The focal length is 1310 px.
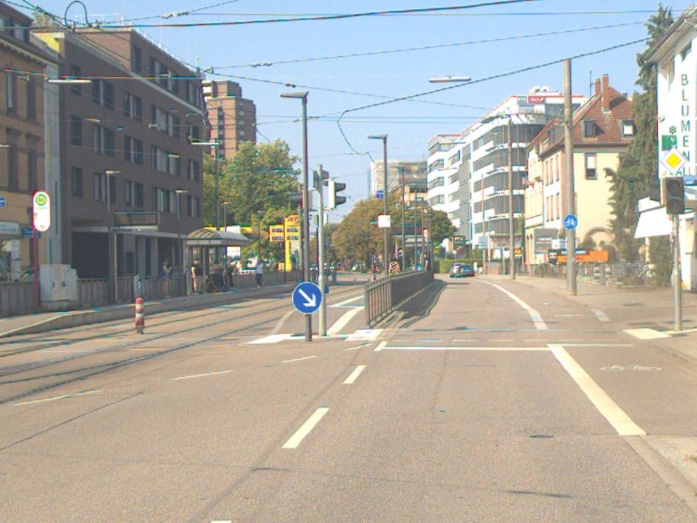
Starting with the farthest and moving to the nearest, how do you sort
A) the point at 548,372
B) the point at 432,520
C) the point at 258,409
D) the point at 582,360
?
the point at 582,360 > the point at 548,372 > the point at 258,409 > the point at 432,520

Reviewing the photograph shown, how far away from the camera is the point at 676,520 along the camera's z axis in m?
7.76

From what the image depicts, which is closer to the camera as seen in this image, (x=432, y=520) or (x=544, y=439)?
(x=432, y=520)

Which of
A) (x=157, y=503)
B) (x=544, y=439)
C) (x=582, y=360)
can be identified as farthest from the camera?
(x=582, y=360)

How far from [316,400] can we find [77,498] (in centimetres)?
621

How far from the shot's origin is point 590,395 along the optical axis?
52.0 feet

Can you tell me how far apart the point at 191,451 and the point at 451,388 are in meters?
5.98

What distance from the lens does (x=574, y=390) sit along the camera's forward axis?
16350 millimetres

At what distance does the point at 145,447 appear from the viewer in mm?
11700

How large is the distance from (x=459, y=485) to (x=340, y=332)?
831 inches

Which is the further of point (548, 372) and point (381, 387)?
point (548, 372)

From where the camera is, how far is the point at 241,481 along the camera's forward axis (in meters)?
9.48

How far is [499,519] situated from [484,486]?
119cm

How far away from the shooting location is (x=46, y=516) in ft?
27.8

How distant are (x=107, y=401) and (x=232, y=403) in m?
1.70

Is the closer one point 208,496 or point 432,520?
point 432,520

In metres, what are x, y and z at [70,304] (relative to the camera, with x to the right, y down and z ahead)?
(-8.99, 1.33, 43.86)

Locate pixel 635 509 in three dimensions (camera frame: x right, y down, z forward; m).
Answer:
(1.82, 1.50, 8.21)

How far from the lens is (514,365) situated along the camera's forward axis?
20.4 metres

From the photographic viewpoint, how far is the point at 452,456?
10810 millimetres

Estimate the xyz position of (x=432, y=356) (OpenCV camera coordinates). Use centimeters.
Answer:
(145, 155, 2236)

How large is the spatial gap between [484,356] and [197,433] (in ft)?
34.2

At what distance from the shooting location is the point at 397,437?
11832mm
